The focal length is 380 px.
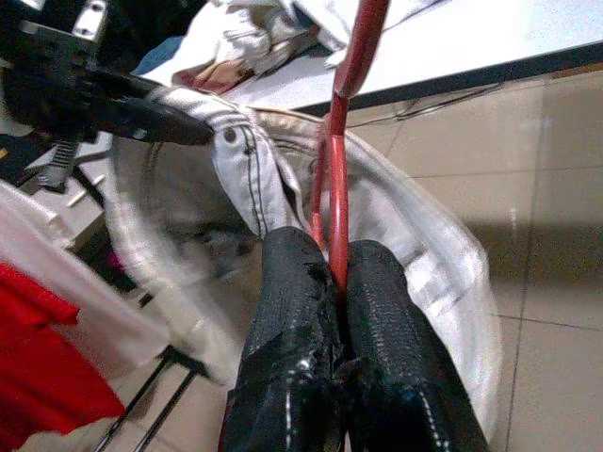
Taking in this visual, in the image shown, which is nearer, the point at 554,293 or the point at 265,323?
the point at 265,323

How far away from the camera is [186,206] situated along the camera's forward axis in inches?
10.93

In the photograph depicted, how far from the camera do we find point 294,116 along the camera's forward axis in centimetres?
24.3

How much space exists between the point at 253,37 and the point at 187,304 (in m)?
0.407

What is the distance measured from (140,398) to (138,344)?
0.244 metres

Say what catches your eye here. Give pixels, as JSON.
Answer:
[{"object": "red wire hanger", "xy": [362, 37]}]

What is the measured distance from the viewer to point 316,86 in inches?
17.68

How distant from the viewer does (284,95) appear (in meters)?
0.472

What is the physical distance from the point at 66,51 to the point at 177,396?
3.482 ft

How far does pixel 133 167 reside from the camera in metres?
0.245

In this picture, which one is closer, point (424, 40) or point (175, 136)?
point (175, 136)

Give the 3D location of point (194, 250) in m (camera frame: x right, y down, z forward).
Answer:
(-0.082, 0.022, 0.279)

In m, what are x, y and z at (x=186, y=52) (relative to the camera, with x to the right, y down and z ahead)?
(-0.209, -0.293, 0.657)

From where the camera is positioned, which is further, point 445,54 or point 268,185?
point 445,54

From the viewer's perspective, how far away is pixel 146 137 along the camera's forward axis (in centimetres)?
22.2

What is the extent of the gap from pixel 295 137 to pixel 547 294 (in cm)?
83.7

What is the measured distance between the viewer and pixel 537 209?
3.239 feet

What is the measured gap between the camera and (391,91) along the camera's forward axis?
14.43 inches
